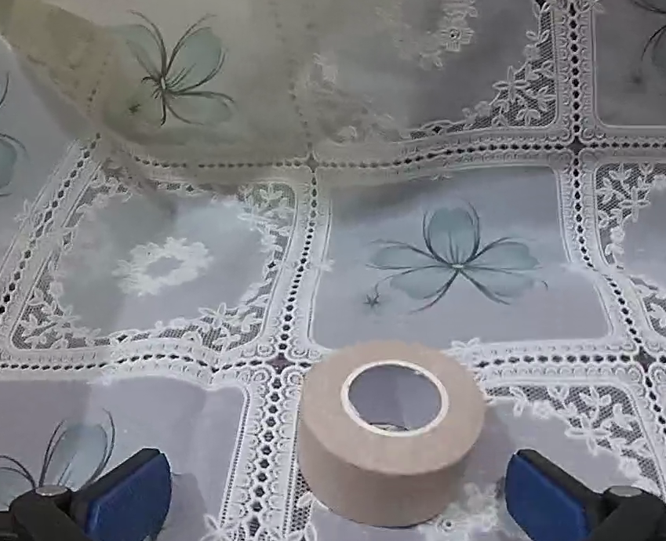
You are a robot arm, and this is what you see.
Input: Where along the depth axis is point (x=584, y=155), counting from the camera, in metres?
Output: 0.241 metres
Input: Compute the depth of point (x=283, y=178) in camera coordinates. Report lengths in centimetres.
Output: 27.5 centimetres
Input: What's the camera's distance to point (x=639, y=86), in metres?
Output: 0.215 metres
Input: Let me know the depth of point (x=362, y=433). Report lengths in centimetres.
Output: 13.6 centimetres
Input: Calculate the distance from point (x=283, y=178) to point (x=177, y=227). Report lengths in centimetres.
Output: 5.5 centimetres
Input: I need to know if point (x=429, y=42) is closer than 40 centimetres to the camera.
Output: yes
